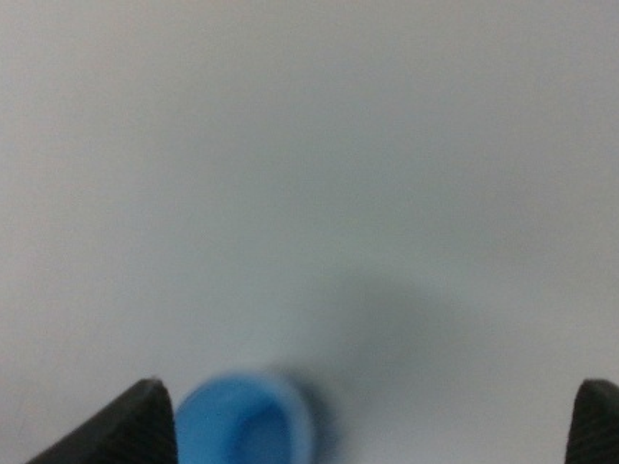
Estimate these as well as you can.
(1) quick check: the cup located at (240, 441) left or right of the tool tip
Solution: left
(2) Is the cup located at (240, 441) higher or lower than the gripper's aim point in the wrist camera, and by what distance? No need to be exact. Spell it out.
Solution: six inches down
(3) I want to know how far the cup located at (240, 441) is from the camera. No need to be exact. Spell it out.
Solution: fourteen inches
